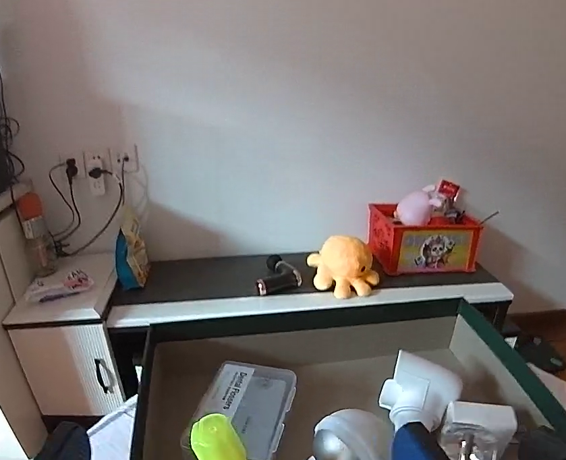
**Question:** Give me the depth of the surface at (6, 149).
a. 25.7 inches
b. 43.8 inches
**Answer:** b. 43.8 inches

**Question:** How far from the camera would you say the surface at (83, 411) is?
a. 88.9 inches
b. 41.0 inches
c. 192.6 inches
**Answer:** b. 41.0 inches

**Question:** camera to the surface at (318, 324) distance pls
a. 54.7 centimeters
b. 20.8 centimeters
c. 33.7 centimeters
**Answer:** c. 33.7 centimeters

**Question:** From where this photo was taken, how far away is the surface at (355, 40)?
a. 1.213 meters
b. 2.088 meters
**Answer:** a. 1.213 meters

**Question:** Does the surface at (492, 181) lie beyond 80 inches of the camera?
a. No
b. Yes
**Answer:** a. No

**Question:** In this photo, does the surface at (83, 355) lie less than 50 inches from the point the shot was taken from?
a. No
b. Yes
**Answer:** b. Yes

